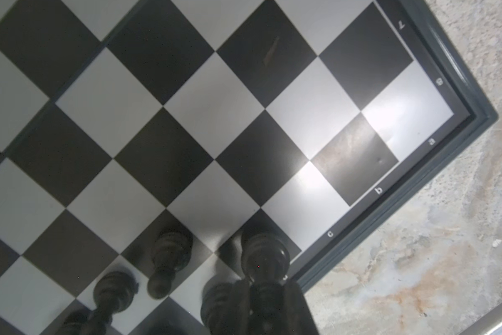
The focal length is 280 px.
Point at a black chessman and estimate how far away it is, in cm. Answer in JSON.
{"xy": [170, 253], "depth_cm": 11.0}
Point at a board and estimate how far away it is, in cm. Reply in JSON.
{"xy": [164, 47], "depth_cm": 10.2}
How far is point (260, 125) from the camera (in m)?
0.110
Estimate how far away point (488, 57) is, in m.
0.133
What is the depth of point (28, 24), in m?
0.098
